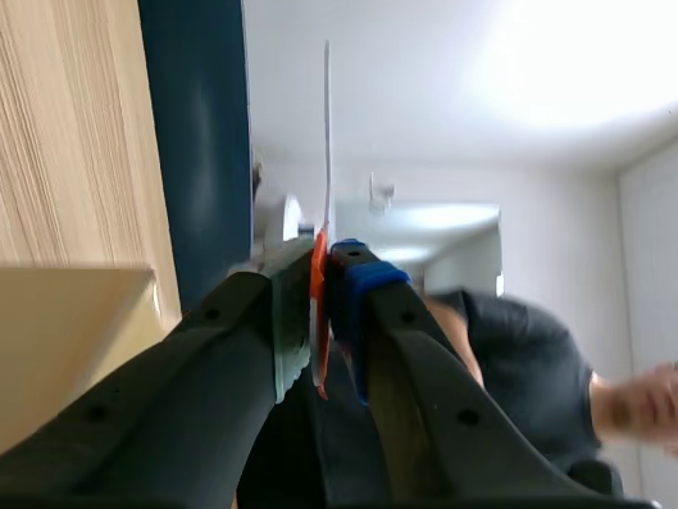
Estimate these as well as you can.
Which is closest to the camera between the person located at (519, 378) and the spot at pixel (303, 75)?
the person located at (519, 378)
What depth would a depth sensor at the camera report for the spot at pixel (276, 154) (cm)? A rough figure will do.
261 centimetres
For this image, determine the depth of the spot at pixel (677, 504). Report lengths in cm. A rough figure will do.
217 centimetres
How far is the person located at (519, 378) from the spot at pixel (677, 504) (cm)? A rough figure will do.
197 centimetres
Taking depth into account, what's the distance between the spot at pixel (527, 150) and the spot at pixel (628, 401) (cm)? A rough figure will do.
182 centimetres
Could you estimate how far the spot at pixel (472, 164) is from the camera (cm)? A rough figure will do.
269 centimetres
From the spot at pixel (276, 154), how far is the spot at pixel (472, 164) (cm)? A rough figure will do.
105 centimetres
